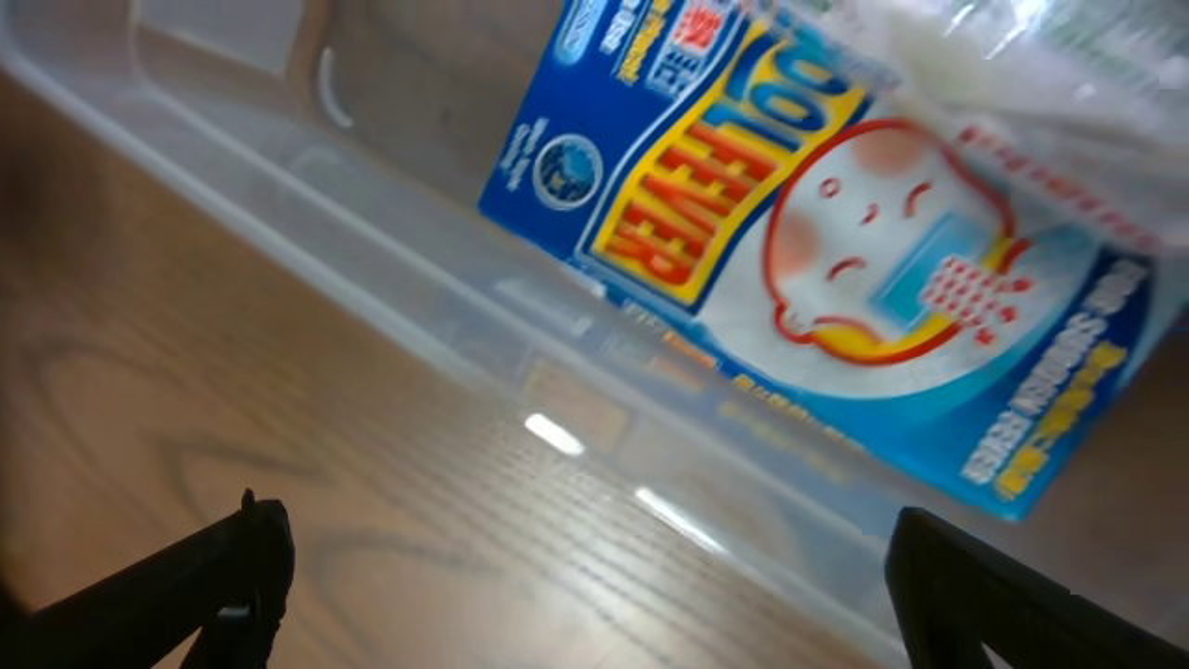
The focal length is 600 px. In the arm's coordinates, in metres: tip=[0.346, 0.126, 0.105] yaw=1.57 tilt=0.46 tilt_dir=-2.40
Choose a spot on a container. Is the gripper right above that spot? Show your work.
Container: at (316, 112)
Where the gripper would land: (699, 404)
Error right in the picture ≈ -0.156 m
Error up in the picture ≈ 0.108 m
Picture right, in the arm's axes = (cos(yaw), sin(yaw)) = (cos(1.57), sin(1.57)) = (0.001, 1.000)
Picture up, in the arm's axes = (-sin(yaw), cos(yaw)) = (-1.000, 0.001)
Move = error right × picture right + error up × picture up = -0.156 × (0.001, 1.000) + 0.108 × (-1.000, 0.001) = (-0.108, -0.156) m
Goal = tip + move = (0.346, 0.126) + (-0.108, -0.156) = (0.238, -0.030) m
Length of the move = √((-0.108)² + (-0.156)²) = 0.190 m
Lined up (within 0.02 m)? 0.190 ≥ 0.02, so no
